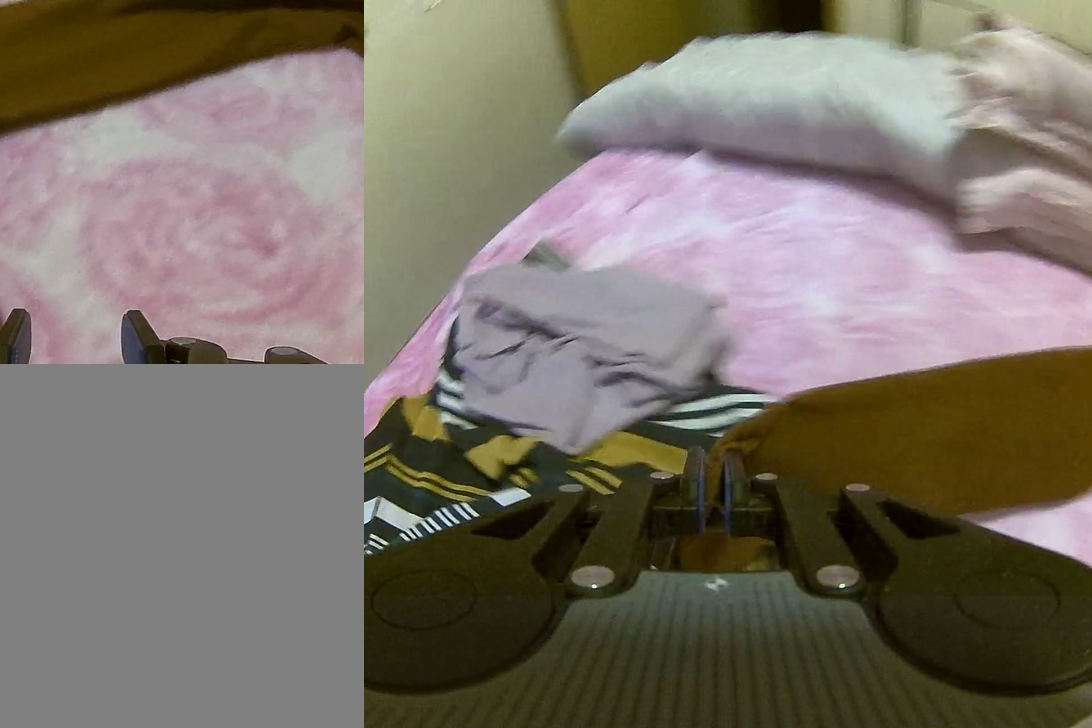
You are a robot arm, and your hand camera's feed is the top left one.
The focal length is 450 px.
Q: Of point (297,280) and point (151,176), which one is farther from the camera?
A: point (151,176)
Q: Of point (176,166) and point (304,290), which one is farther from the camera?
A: point (176,166)
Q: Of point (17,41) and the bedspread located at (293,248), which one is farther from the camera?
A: point (17,41)
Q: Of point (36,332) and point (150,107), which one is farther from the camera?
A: point (150,107)
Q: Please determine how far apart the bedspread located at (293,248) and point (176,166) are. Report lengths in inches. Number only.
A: 3.3
